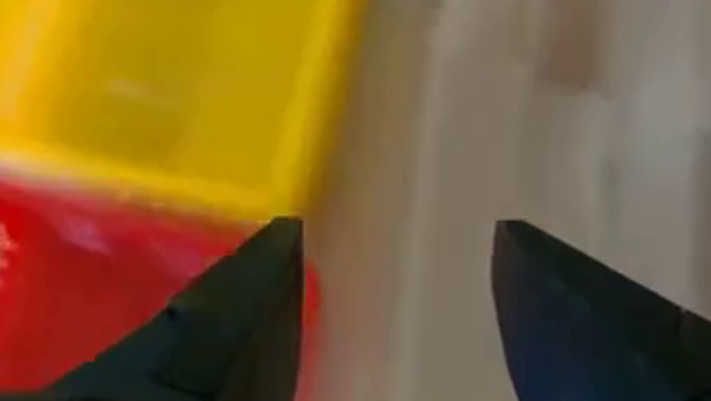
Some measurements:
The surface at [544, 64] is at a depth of 39.1 centimeters.
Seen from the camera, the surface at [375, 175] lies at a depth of 40.4 centimeters.
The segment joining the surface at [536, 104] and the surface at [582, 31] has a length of 4.9 centimeters.
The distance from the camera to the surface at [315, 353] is 39.6 centimeters.
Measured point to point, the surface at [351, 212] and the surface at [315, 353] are 7.9 centimeters apart.
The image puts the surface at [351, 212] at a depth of 40.3 centimeters.
